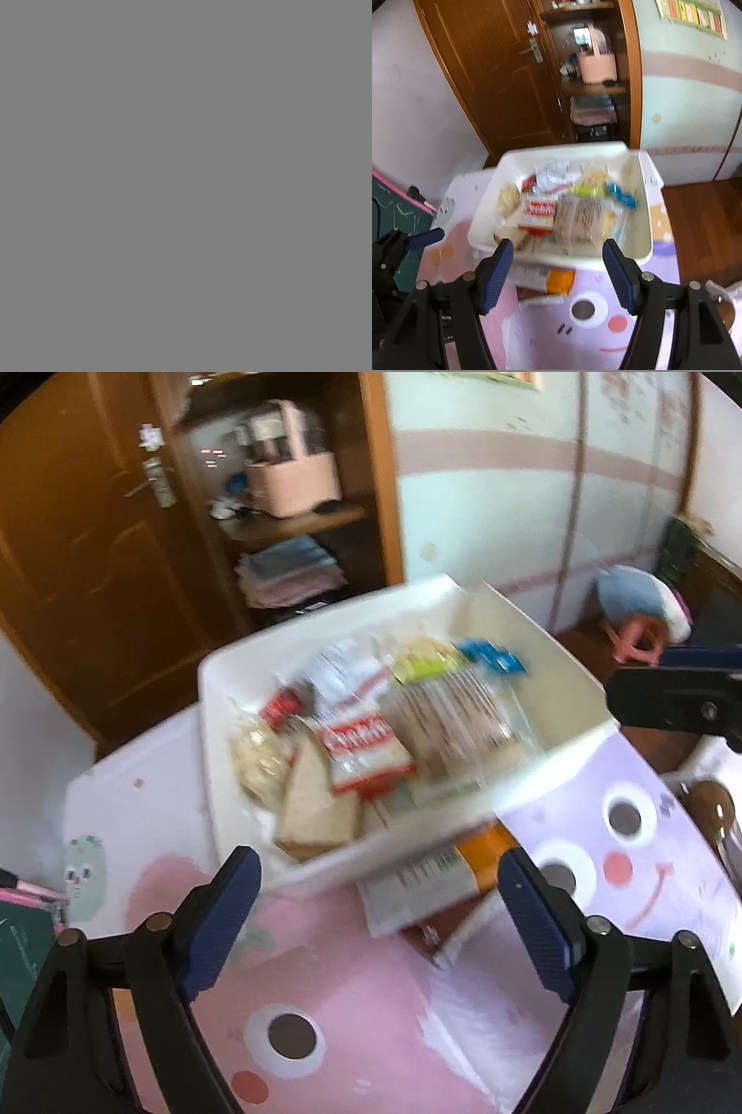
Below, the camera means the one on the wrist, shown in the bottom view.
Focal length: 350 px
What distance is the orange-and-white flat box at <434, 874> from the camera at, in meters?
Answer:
Around 0.24 m.
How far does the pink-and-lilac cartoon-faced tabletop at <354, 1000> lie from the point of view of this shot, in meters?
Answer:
Around 0.21 m.
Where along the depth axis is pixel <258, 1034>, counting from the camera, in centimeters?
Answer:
Around 20 cm.
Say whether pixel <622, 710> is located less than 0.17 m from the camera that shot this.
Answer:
Yes.
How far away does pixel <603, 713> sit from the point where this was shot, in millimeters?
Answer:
Around 246 mm.
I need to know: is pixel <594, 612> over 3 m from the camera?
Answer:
No.
